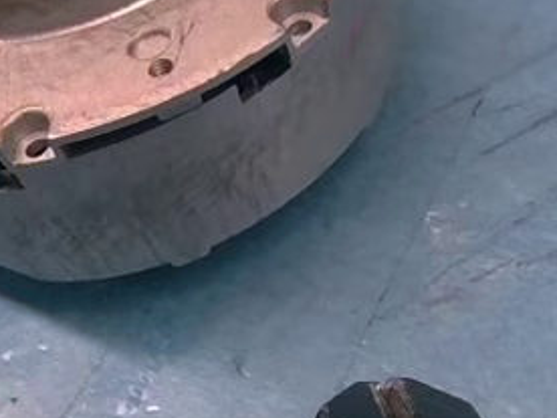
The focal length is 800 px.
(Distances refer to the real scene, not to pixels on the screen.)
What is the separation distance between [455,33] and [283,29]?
5.7 centimetres

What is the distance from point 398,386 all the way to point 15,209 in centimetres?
5.7

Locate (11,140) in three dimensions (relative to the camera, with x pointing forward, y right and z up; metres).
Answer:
(0.105, -0.034, 0.008)

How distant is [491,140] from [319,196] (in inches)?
1.18

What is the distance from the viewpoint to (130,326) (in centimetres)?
12.6

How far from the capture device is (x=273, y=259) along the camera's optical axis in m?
0.129

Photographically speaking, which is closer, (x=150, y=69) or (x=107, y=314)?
(x=150, y=69)

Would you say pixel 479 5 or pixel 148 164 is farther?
pixel 479 5

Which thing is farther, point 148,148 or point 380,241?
point 380,241

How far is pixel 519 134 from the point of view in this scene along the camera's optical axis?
0.134m

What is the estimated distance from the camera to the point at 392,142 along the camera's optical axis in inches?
5.45

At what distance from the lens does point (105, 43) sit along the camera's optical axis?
0.360 feet

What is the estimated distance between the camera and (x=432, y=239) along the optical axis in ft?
0.411

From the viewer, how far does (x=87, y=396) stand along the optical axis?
120 mm

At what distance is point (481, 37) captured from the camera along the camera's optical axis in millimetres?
149

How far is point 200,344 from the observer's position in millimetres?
122

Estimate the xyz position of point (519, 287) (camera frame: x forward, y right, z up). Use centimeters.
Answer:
(11.7, 3.6, -1.2)

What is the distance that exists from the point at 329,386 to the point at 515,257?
3.5cm

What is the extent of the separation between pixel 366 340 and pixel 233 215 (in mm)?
27

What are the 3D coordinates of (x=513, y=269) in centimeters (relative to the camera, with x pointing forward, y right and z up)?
(11.9, 3.5, -0.9)

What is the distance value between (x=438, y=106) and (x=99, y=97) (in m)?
0.063
